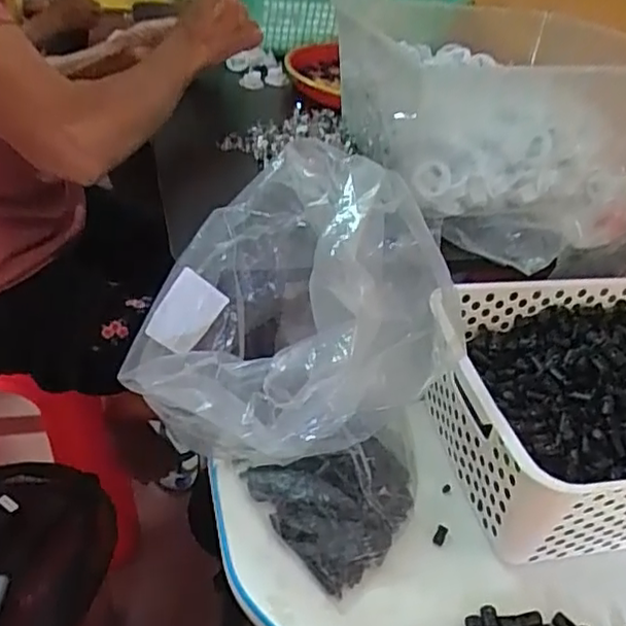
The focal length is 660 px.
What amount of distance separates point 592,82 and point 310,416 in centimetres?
48.8

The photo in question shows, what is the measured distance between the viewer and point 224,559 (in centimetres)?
47.0

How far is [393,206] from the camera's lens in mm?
449

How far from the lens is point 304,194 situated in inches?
20.30

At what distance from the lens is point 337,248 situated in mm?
401

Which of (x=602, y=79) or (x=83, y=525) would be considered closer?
(x=602, y=79)

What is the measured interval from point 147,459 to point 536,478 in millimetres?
901

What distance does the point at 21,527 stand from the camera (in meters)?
0.764

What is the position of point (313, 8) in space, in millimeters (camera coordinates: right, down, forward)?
(1, -506, 1099)

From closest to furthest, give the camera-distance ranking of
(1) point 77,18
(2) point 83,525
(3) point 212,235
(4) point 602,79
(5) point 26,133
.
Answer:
1. (3) point 212,235
2. (5) point 26,133
3. (4) point 602,79
4. (2) point 83,525
5. (1) point 77,18

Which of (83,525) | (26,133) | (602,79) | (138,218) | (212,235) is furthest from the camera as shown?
(138,218)

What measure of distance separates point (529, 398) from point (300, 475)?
0.192m

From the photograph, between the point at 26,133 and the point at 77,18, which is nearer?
the point at 26,133

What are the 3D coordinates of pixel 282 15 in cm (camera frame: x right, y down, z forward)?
(-5.0, -49.3, 109.7)

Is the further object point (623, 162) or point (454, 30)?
point (454, 30)

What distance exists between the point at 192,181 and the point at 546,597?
676 millimetres

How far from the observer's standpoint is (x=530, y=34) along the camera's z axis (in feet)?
3.487

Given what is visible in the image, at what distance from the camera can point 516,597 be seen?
18.00 inches

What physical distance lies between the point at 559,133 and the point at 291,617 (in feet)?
1.740

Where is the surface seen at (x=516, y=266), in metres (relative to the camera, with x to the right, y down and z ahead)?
(0.196, -0.045, 0.637)

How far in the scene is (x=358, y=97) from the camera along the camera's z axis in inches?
34.31

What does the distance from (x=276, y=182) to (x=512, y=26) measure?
27.17 inches

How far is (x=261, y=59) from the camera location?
3.514ft
